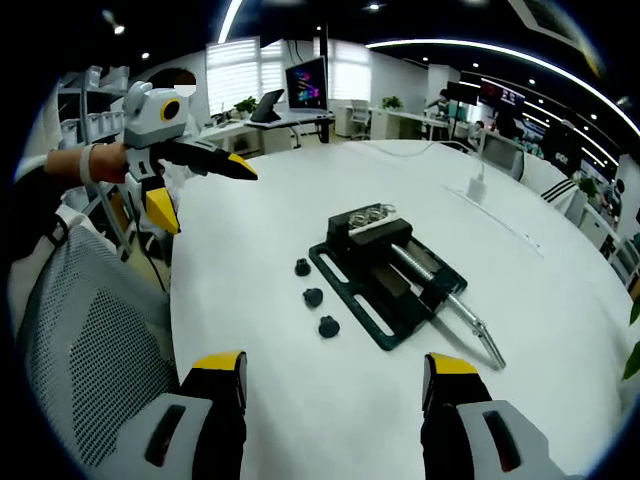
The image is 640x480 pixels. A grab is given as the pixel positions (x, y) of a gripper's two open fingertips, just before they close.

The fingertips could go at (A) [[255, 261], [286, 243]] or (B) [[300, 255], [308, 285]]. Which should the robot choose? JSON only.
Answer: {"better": "B", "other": "misses"}

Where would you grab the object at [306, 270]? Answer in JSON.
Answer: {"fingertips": [[293, 264], [313, 275]]}

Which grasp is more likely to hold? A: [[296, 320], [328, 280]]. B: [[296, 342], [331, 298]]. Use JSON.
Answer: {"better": "A", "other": "slips"}

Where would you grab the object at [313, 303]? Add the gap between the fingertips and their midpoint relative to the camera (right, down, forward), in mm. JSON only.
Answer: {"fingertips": [[309, 315], [314, 286]], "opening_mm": 36, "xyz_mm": [-17, 45, 205]}

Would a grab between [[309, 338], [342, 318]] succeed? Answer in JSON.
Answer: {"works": true}

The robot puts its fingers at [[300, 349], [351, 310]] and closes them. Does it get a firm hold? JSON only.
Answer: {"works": true}

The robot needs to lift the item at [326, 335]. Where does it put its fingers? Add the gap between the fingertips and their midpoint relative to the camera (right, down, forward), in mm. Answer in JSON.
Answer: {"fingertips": [[306, 329], [351, 329]], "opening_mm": 40, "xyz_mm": [-1, 67, 181]}

